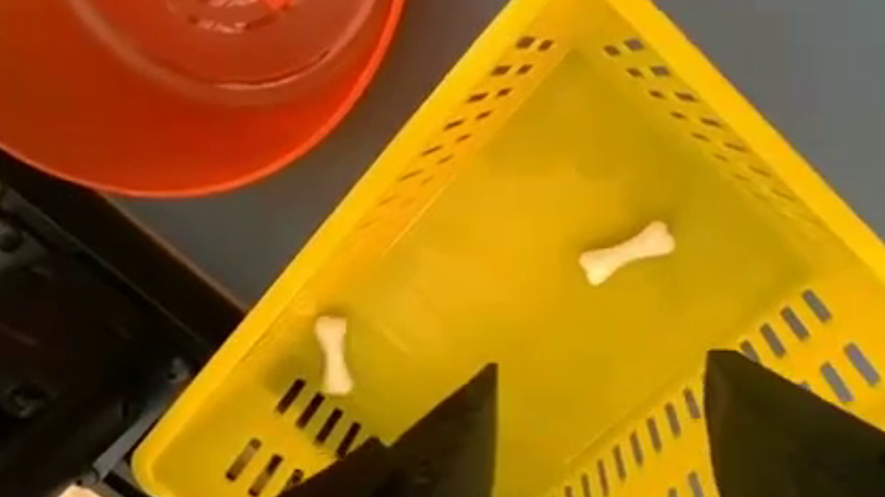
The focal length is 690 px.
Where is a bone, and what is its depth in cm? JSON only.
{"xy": [650, 245], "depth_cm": 17.8}
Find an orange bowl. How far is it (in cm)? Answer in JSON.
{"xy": [145, 41], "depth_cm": 17.1}
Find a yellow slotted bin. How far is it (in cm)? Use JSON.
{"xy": [584, 136], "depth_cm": 17.3}
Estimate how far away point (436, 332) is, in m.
0.196
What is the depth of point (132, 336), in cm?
18.1
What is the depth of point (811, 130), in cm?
17.4
